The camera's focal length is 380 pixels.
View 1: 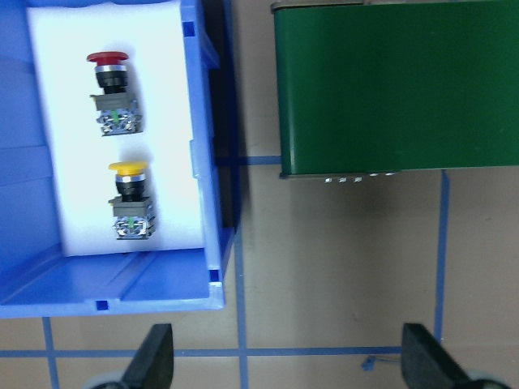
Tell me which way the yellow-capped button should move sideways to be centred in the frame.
right
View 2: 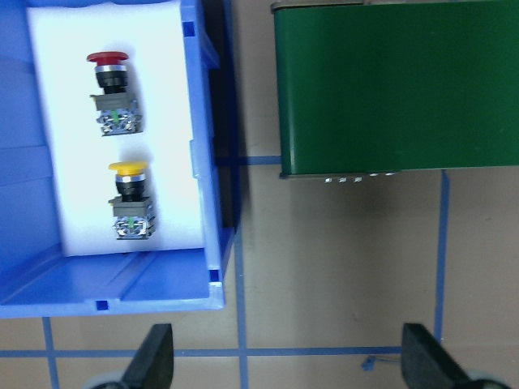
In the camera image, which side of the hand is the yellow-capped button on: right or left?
left
